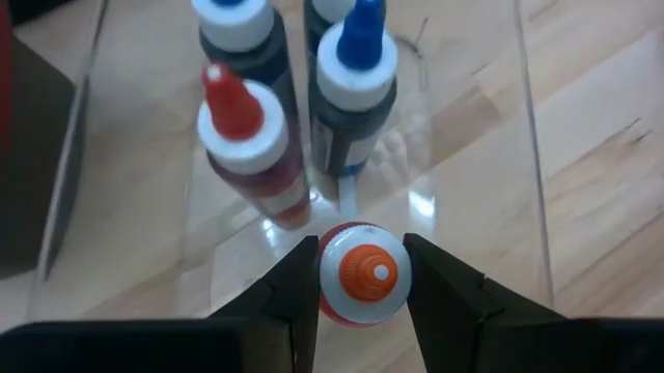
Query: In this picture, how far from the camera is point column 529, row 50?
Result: 23.1 cm.
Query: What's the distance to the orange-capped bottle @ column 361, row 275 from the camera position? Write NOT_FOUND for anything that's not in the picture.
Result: 8.8 cm.
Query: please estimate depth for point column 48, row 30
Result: 22.4 cm.
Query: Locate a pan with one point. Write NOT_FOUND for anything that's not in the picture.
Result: NOT_FOUND
